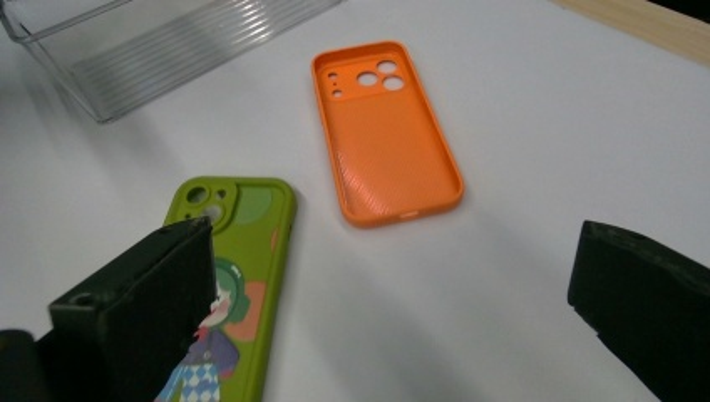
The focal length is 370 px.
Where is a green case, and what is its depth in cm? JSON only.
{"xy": [246, 205], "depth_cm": 21.8}
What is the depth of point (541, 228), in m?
0.21
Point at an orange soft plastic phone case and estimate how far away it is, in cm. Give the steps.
Position in the image: (396, 171)
Endpoints: (329, 144), (435, 120)
Apparent size = √((435 - 329)² + (144 - 120)²) = 109 px
Actual size ≈ 7.4 cm
Distance from the camera = focal length × actual size / apparent size = 370 × 7.4 / 109 = 25.1 cm
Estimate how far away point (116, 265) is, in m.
0.07
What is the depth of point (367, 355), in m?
0.18
